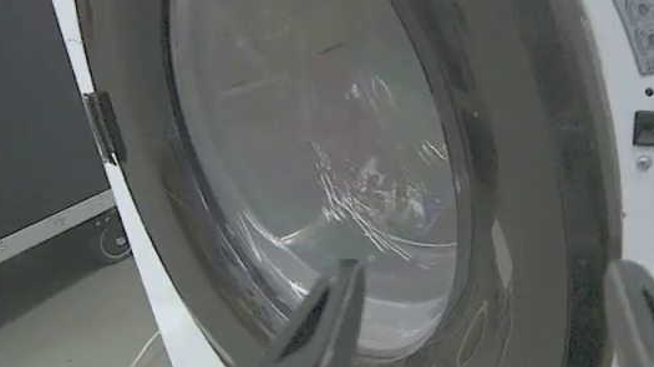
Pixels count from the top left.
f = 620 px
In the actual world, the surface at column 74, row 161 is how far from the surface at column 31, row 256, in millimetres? 383 mm
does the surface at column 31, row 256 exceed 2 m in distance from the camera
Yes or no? no
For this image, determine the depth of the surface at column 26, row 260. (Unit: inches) 63.0 in
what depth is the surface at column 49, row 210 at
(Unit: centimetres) 132.1 cm
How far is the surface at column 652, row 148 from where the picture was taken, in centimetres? 34.5 cm
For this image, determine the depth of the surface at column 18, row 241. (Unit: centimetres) 126.1 cm
